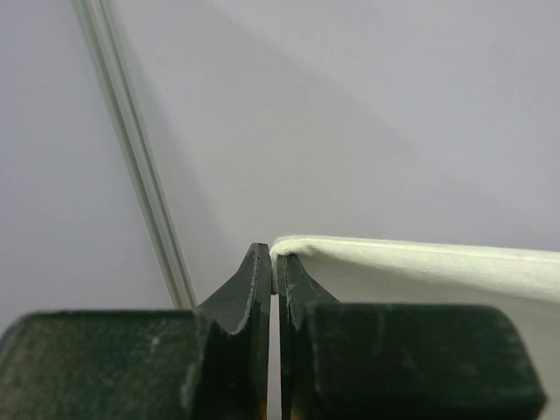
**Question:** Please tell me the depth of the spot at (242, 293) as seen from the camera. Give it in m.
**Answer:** Relative to the camera, the spot at (242, 293) sits at a depth of 0.091 m.

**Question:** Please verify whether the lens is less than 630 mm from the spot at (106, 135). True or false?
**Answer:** true

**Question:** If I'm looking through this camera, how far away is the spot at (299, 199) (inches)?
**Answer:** The distance from the camera to the spot at (299, 199) is 18.8 in.

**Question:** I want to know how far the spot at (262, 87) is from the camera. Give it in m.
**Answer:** The spot at (262, 87) appears at a camera distance of 0.425 m.

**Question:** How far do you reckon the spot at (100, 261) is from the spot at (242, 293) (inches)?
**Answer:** A straight line from the spot at (100, 261) to the spot at (242, 293) would be 17.2 in long.

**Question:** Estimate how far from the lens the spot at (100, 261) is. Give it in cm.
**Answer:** From the lens, the spot at (100, 261) is about 45.9 cm away.

